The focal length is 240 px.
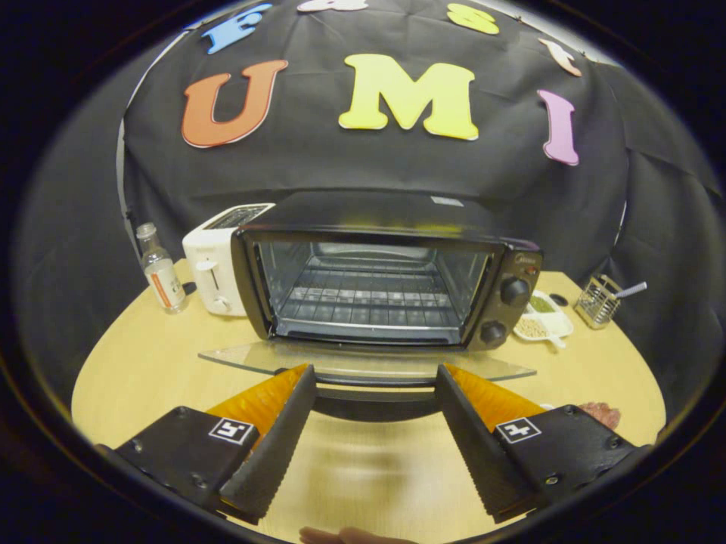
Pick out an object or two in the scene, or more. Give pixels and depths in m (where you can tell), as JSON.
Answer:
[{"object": "mesh holder", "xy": [597, 301]}, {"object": "white dish", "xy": [544, 321], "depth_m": 0.350}, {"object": "dark handle", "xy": [374, 404]}, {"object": "toaster oven", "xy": [386, 264], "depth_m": 0.465}, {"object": "food", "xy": [601, 413]}]

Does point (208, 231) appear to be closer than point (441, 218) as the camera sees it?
No

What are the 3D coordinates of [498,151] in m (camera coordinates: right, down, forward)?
(0.358, -0.377, 0.501)

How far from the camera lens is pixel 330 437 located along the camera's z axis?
0.208 meters

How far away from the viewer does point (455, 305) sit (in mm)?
325

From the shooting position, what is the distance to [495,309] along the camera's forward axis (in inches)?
10.01

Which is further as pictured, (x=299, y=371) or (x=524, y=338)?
(x=524, y=338)

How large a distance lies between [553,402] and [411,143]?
0.670m

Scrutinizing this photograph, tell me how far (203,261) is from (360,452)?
36.0cm

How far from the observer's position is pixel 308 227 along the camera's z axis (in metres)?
0.231

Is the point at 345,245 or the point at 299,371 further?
the point at 345,245

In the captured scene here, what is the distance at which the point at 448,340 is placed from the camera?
302 mm

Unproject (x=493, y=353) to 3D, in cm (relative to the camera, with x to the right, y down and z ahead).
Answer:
(20.0, 14.4, 31.7)

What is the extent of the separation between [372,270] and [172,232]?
2.151 ft

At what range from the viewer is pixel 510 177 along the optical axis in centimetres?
53.3

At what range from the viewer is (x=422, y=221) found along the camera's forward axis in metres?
0.258

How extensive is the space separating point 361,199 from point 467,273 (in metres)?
0.197

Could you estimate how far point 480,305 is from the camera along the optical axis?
26.1 centimetres
